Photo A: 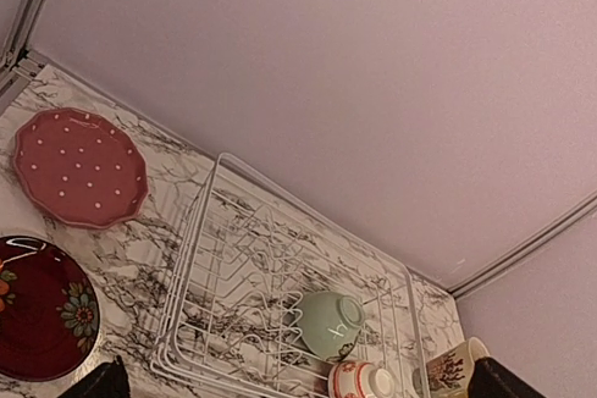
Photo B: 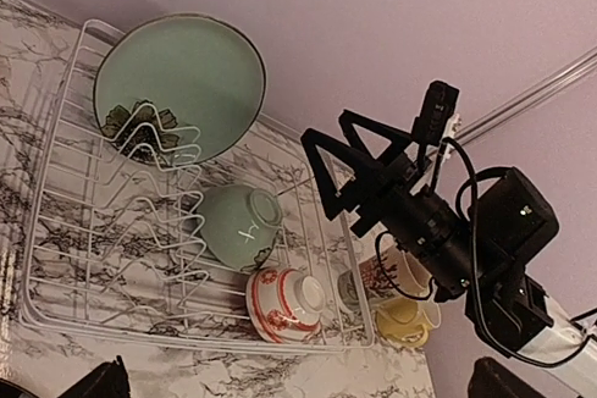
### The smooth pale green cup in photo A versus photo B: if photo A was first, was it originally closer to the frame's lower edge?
Yes.

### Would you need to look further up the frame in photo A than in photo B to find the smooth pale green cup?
No.

